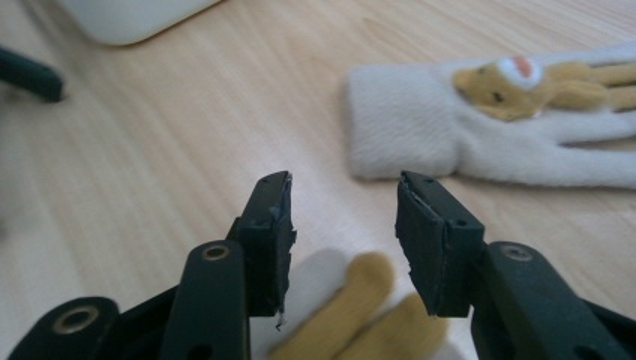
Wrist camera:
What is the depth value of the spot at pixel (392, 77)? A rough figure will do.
Somewhere near 18 centimetres.
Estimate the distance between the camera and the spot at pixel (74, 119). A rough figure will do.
Estimated at 21 centimetres.
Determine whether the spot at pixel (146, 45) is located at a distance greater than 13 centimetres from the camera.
Yep.
